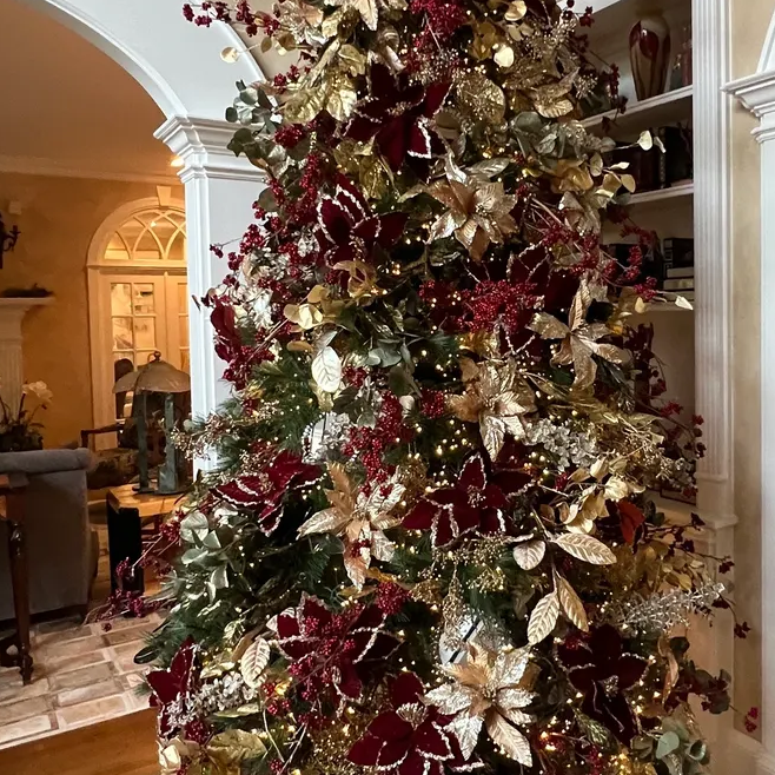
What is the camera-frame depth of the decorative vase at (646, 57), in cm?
253.9
